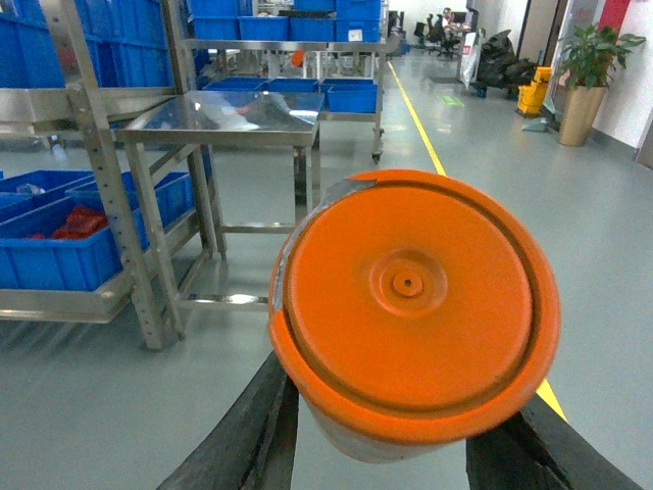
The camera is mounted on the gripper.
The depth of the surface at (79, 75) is 96.6 centimeters.
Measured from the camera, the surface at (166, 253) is 133.9 centimeters away.
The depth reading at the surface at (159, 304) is 166.3 centimeters.
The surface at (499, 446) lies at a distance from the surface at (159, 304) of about 176.0 centimeters.
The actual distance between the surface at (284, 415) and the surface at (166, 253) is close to 137.4 centimeters.
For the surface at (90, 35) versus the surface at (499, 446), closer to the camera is the surface at (499, 446).
